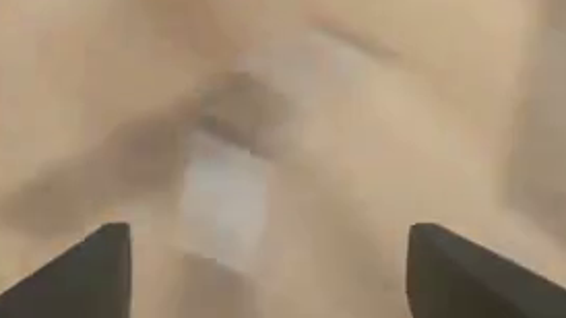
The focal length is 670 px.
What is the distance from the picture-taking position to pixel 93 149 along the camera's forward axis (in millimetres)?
231

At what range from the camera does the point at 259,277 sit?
0.212 meters

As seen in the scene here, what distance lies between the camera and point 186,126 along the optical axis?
0.749 feet

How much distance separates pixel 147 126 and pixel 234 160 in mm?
34

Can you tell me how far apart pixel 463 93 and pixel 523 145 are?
0.078ft

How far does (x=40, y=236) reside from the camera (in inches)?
8.85

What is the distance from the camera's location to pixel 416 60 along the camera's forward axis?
0.733 ft

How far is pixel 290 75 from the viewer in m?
0.228

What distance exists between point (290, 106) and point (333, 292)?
6.2 centimetres

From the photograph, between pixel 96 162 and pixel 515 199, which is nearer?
pixel 515 199

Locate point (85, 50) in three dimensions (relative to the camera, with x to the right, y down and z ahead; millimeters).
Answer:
(-74, -40, 241)

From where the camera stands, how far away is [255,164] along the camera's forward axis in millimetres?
222

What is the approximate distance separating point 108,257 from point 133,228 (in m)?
0.137

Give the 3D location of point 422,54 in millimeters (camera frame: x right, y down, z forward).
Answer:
(45, -34, 224)

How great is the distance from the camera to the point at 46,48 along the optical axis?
0.244 meters

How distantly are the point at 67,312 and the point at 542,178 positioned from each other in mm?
171

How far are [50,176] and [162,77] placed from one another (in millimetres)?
53

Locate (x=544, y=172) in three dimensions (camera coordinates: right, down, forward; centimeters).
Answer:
(7.7, 0.4, 20.9)

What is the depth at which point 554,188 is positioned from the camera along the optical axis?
0.208m
